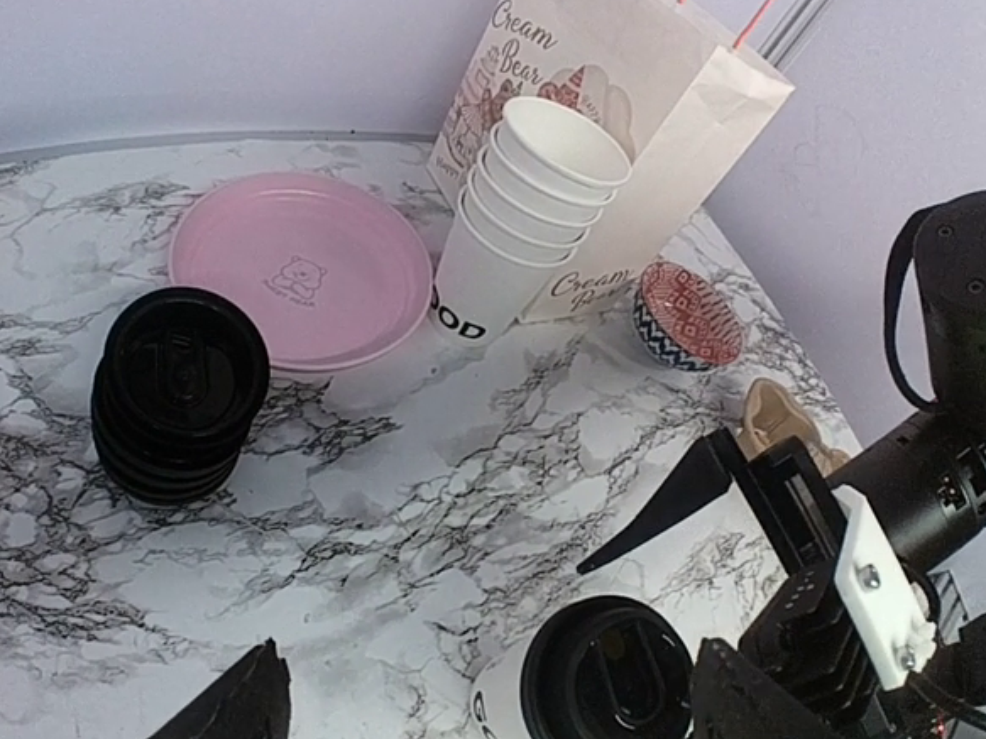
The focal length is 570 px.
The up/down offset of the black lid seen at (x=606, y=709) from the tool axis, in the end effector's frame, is 12.0 centimeters down.
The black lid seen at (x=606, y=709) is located 14.7 centimeters from the end effector's fingertips.
